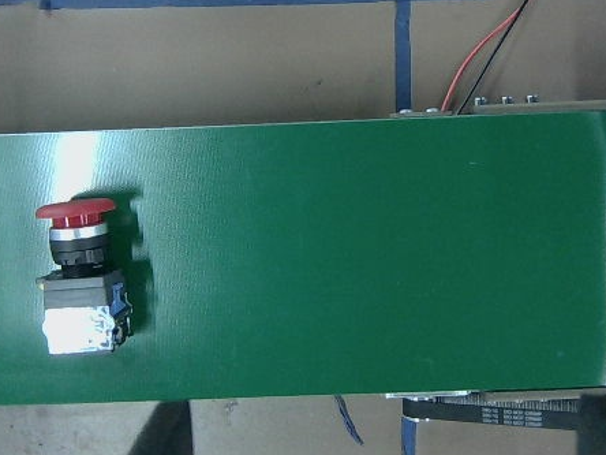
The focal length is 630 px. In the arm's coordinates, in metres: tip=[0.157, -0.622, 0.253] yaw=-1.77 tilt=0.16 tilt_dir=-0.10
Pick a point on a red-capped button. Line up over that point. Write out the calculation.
Red-capped button: at (75, 213)
Going straight down, the gripper lands at: (363, 305)
Gap right in the image: about -0.151 m
Gap up in the image: about 0.053 m
Image right, in the arm's axes = (cos(yaw), sin(yaw)) = (cos(-1.77), sin(-1.77)) = (-0.198, -0.980)
Image up, in the arm's axes = (-sin(yaw), cos(yaw)) = (0.980, -0.198)
Move = gap right * image right + gap up * image up = -0.151 * (-0.198, -0.980) + 0.053 * (0.980, -0.198) = (0.082, 0.137) m
Goal = tip + move = (0.157, -0.622) + (0.082, 0.137) = (0.239, -0.485) m
Length of the move = sqrt(0.082^2 + 0.137^2) = 0.160 m
Lined up before the move (within 0.02 m)? 0.160 >= 0.02, so no
